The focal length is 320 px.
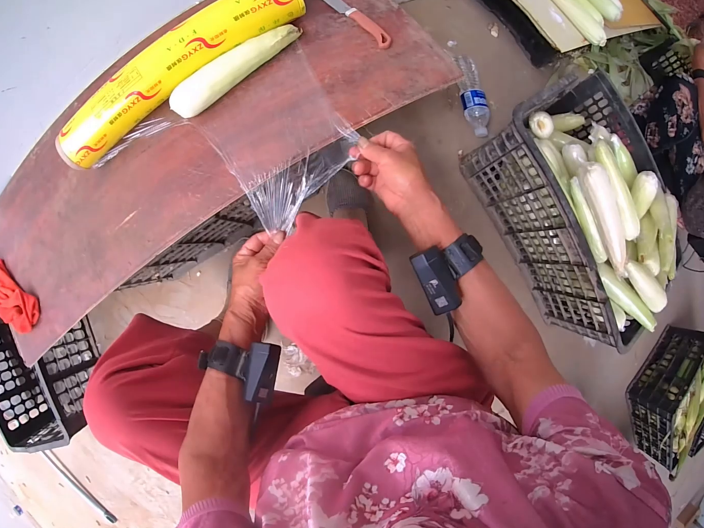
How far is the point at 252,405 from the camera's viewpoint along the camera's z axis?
0.324 meters

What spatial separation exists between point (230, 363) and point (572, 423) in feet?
1.165

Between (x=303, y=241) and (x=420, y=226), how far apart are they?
6.28 inches

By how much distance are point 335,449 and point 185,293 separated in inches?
22.71

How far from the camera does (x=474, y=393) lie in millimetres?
334

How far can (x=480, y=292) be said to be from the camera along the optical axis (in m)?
0.324

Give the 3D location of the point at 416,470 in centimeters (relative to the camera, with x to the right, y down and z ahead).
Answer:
(5.0, 15.0, 19.2)

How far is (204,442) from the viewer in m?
0.267

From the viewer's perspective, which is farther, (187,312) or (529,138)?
(187,312)

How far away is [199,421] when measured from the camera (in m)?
0.281

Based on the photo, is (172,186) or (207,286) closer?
(172,186)

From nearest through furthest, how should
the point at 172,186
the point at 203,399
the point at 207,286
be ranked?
the point at 203,399
the point at 172,186
the point at 207,286

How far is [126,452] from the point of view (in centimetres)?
23.4

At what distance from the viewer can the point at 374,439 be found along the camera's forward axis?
0.254 m

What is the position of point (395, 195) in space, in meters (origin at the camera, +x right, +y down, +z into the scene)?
(0.051, -0.079, 0.359)

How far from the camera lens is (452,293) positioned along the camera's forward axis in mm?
318

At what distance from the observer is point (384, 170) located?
35.0 centimetres

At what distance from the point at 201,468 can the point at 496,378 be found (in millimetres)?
326

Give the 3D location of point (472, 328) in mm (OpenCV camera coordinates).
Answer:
(136, 72, 332)

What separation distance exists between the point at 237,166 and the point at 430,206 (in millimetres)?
248

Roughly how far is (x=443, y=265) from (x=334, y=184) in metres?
0.386

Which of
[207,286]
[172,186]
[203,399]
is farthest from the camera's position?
[207,286]
